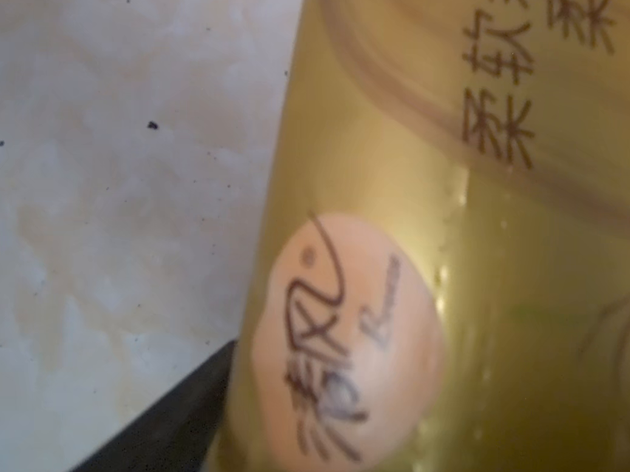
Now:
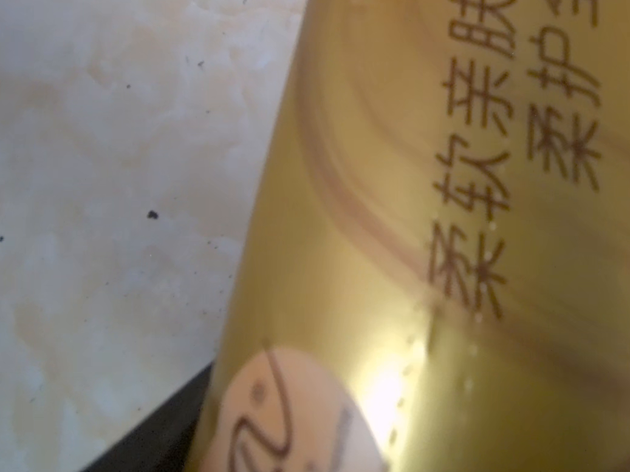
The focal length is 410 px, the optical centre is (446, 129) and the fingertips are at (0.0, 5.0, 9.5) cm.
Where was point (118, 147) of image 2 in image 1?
[118, 60]
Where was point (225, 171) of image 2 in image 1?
[223, 87]
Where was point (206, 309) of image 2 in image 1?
[204, 215]
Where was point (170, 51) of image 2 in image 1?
out of view
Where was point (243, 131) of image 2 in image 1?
[243, 49]
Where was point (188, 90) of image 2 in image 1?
[188, 7]
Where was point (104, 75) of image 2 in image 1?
out of view
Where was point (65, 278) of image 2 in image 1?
[67, 182]
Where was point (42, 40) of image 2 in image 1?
out of view
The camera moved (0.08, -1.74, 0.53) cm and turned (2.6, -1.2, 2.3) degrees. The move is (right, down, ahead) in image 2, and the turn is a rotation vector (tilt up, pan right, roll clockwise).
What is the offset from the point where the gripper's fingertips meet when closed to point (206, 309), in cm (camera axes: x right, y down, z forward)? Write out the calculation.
Same point in image 1: (204, 215)
Lens distortion: small, but non-square pixels can throw off triangulation
Depth by eye ≈ 12.8 cm
Right of the camera ≈ -7.5 cm
Down from the camera ≈ 5.3 cm
From the fingertips = (right, down, depth) - fingertips = (-7.5, 5.3, 12.8) - (0.0, 5.0, 9.5) = (-7.5, 0.3, 3.3) cm
Is that point where the fingertips would close? no
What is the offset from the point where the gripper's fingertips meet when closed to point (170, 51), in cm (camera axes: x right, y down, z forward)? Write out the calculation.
Same point in image 1: out of view, so can't triangulate
Depth by eye ≈ 14.7 cm
Right of the camera ≈ -10.0 cm
Down from the camera ≈ -2.6 cm
From the fingertips = (right, down, depth) - fingertips = (-10.0, -2.6, 14.7) - (0.0, 5.0, 9.5) = (-10.0, -7.6, 5.2) cm
Is that point where the fingertips would close? no
